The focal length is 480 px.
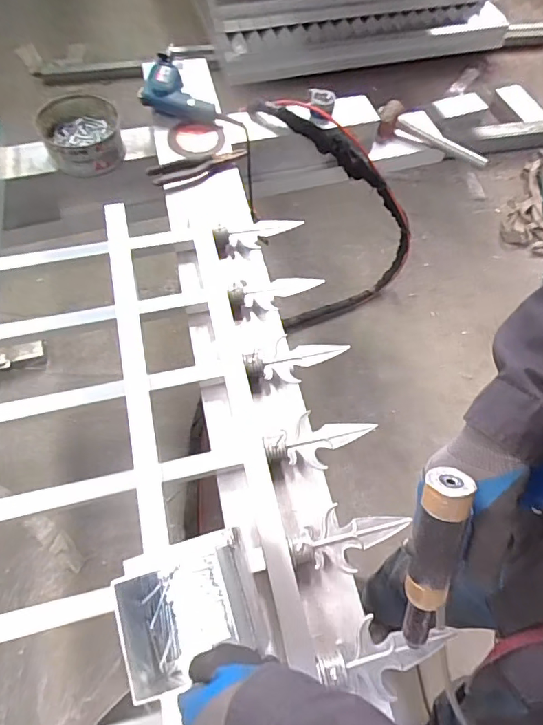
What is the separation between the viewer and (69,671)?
1.097 m

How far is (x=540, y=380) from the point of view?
36.9 cm

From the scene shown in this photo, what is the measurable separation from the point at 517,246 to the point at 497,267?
5.12 inches

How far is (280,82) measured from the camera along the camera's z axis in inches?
97.12

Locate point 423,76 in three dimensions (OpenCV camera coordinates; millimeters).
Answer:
(769, -1443, 2400)

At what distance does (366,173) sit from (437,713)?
1238mm

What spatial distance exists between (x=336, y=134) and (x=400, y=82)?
1.575 m

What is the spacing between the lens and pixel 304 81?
2475 millimetres

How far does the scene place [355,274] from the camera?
1700mm

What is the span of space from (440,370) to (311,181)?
0.711 meters

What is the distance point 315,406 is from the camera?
4.843 feet

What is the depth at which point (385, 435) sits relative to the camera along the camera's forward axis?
4.575 feet

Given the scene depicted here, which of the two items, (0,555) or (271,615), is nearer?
(271,615)

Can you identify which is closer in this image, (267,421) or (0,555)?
(267,421)

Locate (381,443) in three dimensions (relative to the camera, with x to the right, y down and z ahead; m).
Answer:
(0.315, 0.231, 1.357)

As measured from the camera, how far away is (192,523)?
128.4 cm

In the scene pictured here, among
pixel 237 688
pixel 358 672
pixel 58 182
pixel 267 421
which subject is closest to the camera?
pixel 237 688

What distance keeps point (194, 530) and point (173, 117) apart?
1027 millimetres

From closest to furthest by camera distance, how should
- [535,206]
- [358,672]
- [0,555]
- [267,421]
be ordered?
[358,672]
[267,421]
[0,555]
[535,206]

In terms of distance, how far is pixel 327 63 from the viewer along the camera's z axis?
2.338m

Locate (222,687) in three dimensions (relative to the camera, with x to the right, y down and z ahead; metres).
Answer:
(-0.037, 0.245, 0.358)

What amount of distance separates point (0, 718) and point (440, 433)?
4.199ft

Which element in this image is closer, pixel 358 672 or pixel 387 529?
pixel 358 672
